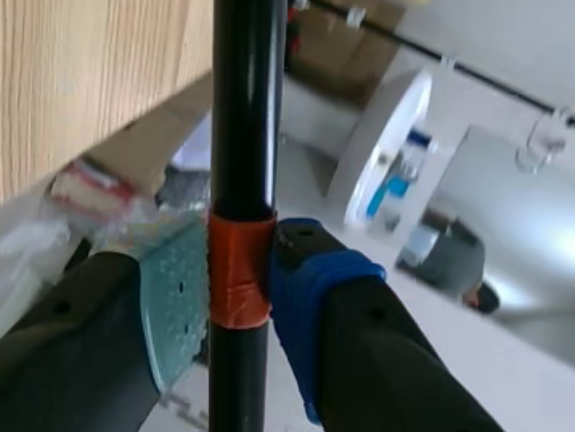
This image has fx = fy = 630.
measured depth of the rod at (x=249, y=47):
0.10 m
